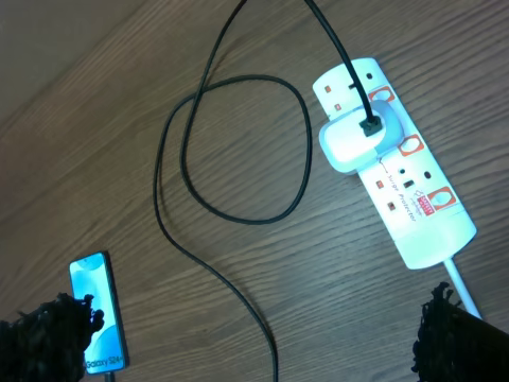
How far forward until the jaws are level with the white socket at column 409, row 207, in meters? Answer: 0.201 meters
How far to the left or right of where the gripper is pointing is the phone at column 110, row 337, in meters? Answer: left 0.199 meters
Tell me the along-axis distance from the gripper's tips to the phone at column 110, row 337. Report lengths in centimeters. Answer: 26.2 centimeters
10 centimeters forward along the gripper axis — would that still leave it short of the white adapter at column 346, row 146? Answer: yes
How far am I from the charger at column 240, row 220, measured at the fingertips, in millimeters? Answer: 307 millimeters
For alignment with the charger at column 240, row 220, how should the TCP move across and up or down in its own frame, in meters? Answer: left 0.023 meters / down 0.128 meters
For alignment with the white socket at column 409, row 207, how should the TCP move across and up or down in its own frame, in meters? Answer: right 0.134 meters / down 0.071 meters
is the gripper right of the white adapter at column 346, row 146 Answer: no
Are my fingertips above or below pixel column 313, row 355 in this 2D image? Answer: above
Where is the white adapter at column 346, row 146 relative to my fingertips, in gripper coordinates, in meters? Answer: right 0.076 meters / down 0.020 meters / forward 0.219 meters
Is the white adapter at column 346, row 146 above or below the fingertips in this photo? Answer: above
